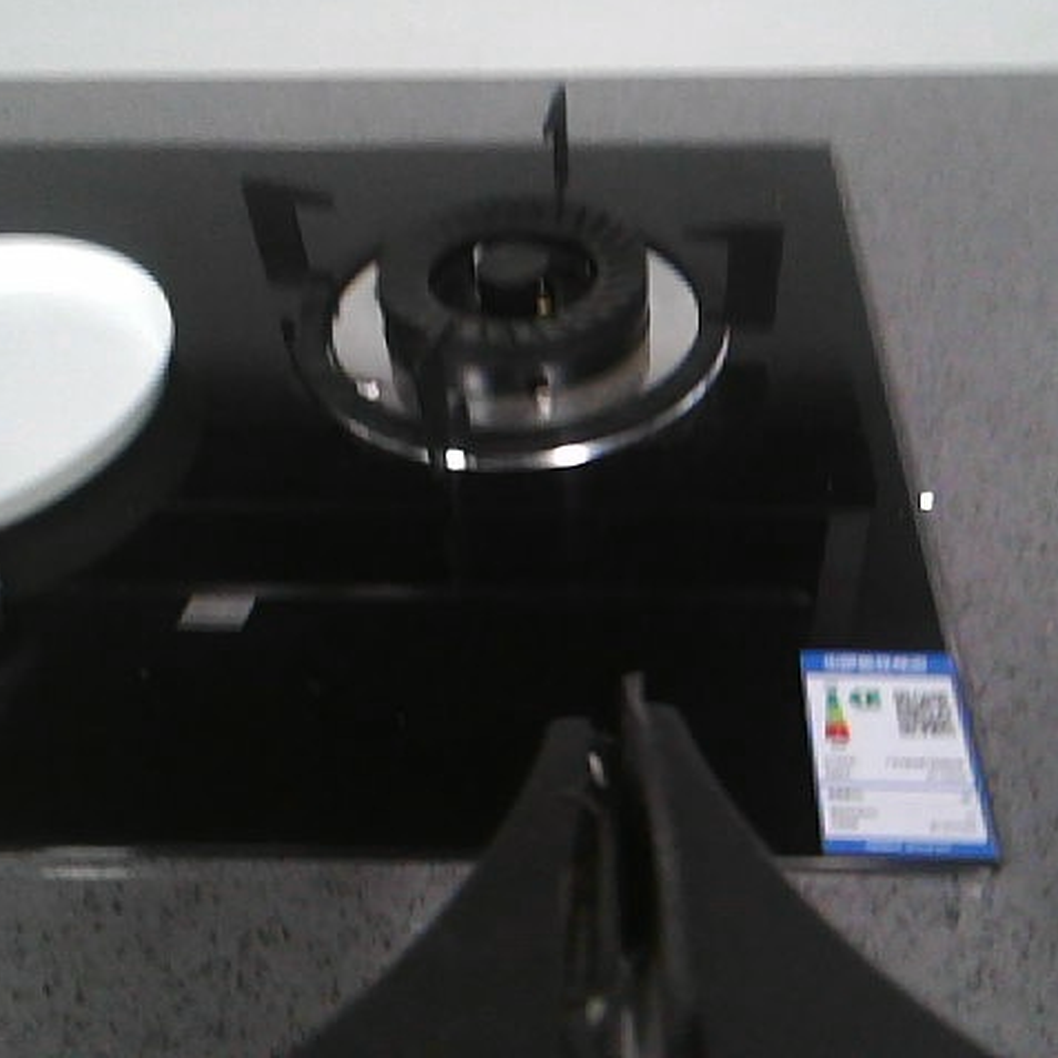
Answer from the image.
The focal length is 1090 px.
Q: I'm curious how wide the blue label located at [897, 755] is. Give it in centimeters. Return JSON.
A: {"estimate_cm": 4.7}
